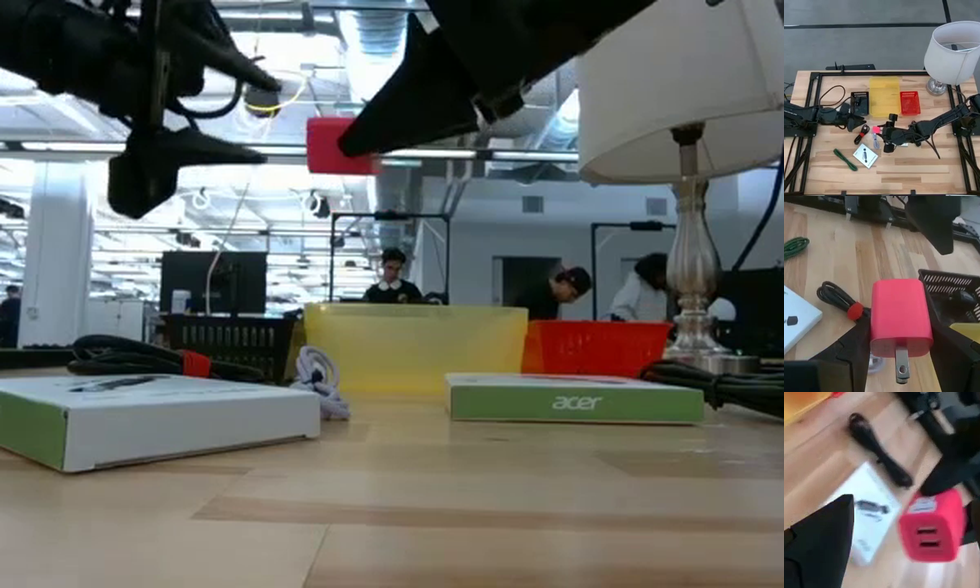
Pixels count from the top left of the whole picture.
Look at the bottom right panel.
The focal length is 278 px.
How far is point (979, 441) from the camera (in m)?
0.21
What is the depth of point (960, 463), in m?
0.19
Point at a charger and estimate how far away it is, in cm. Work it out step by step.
Position in the image: (931, 527)
Endpoints: (932, 496), (932, 561)
Size in pixels = 561 − 496 = 65 px
True size ≈ 3.8 cm
Depth = focal length × true size ÷ size in pixels = 278 × 3.8 ÷ 65 = 16.3 cm
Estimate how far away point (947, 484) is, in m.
0.18
